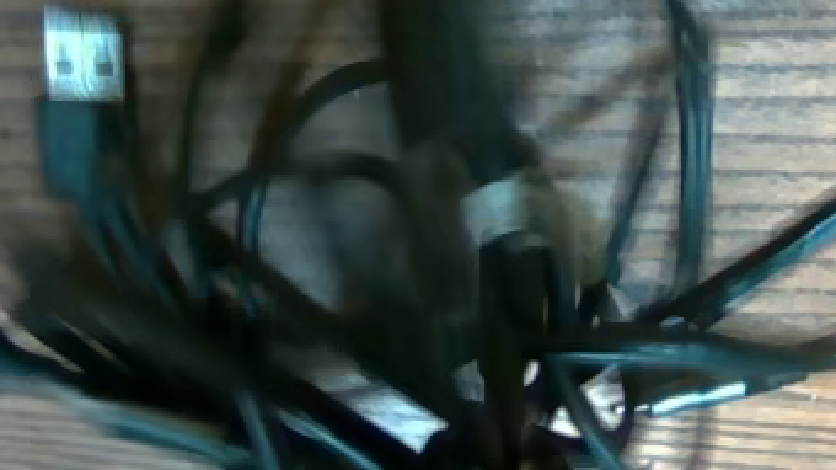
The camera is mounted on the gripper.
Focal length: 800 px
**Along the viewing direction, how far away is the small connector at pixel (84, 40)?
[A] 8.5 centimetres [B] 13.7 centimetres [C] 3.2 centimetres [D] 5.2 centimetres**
[B] 13.7 centimetres

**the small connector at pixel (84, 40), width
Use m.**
0.013 metres

